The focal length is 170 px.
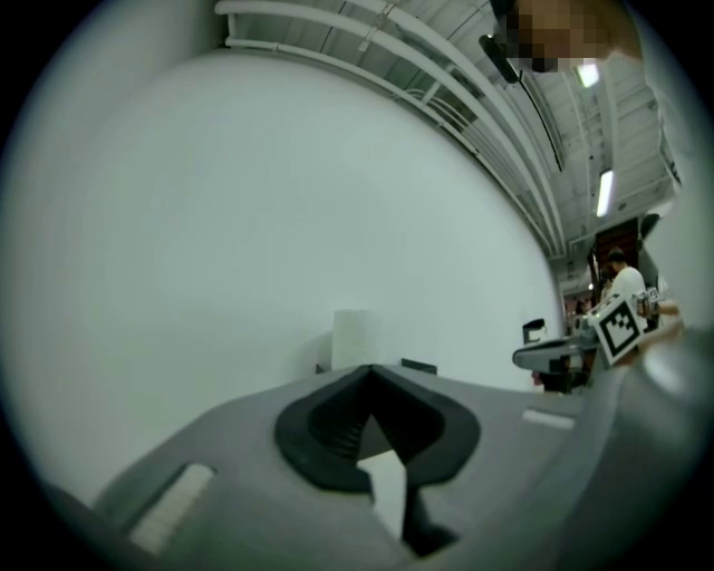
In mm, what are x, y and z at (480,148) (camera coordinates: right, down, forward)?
(991, -1120, 1004)

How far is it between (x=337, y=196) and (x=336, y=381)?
403 mm

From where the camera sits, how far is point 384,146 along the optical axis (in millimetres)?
549

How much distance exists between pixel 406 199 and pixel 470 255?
1.160 ft

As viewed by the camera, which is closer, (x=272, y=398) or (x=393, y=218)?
(x=272, y=398)

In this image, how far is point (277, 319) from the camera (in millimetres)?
264

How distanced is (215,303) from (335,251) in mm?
241

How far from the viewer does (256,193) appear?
0.283m

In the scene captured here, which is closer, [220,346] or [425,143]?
[220,346]

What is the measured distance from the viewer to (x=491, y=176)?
125.0cm

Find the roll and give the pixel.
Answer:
(354, 338)

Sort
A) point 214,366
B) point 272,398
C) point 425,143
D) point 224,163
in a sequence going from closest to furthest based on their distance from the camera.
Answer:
point 272,398
point 214,366
point 224,163
point 425,143

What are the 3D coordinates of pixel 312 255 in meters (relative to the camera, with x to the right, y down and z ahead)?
(-0.096, -0.053, 0.322)

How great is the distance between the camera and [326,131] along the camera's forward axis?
1.396 feet

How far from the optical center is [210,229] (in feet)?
0.752

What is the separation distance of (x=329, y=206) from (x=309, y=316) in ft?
0.812

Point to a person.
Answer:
(616, 282)

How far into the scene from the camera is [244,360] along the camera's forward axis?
0.223 meters

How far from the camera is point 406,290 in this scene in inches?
16.65
